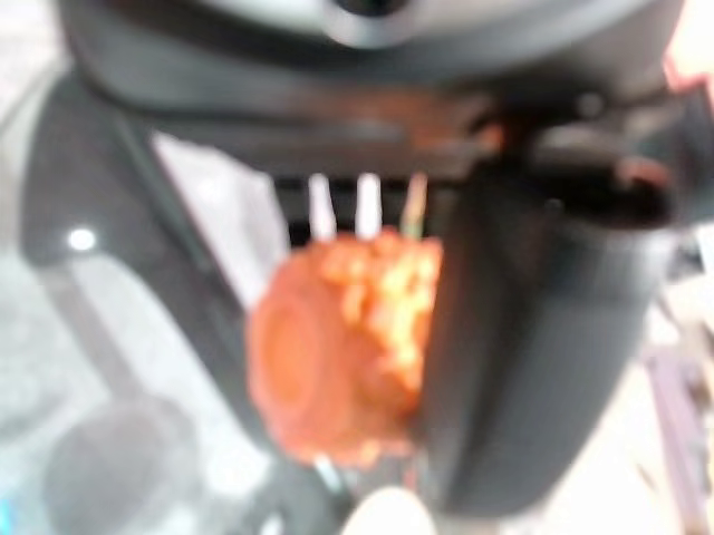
[request] How much distance separates the camera from pixel (581,212) in millimetres?
[reply] about 48 millimetres
[request] what depth is pixel (694,210) at
Answer in millimetres.
[reply] about 43 millimetres
[request] What is the range offset of pixel (25,310) behind pixel (258,348) in millimetres?
[reply] about 76 millimetres
